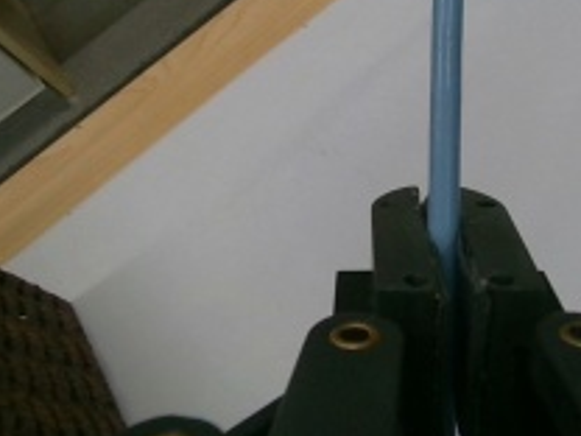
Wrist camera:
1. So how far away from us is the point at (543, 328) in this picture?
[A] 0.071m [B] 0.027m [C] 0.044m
[A]
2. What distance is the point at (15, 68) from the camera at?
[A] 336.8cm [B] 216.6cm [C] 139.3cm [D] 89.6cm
[C]
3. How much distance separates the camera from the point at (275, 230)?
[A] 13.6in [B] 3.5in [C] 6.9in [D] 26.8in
[A]
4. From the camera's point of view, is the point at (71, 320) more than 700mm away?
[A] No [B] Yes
[A]
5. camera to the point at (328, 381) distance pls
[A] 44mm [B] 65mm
[B]
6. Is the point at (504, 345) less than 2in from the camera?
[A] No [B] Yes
[A]
